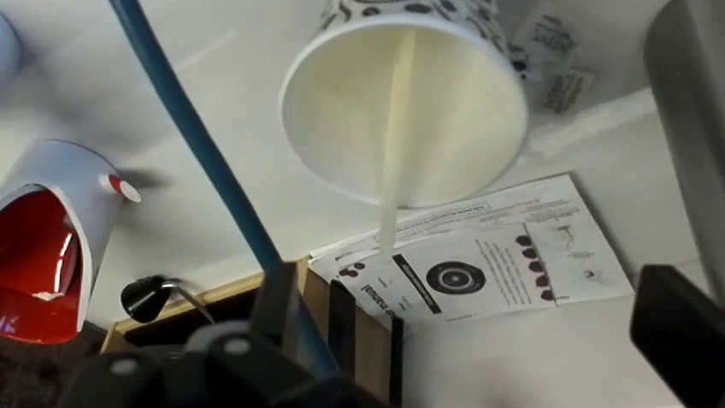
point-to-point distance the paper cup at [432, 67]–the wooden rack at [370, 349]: 12.3 inches
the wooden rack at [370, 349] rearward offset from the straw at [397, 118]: 10.0 inches
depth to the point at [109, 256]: 20.4 inches
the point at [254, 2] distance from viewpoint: 12.7 inches
